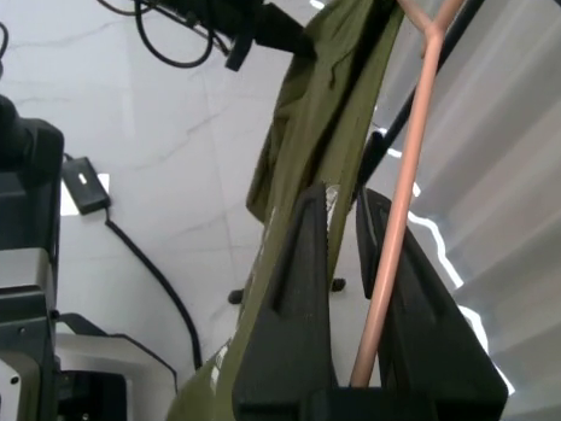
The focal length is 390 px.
Point (548, 53) and point (462, 170): which of them is farther from the lens? Answer: point (462, 170)
i need the depth for point (474, 152)
Answer in m. Leave out the unit. Answer: 1.31
Which one is closer to the lens, point (185, 233) or point (182, 75), in this image? Answer: point (185, 233)
Check whether the distance from the camera to point (491, 54) is below 3 m. Answer: yep
From this vantage point, how far off is point (215, 126) (m)? Leave out the unit. Answer: 1.65
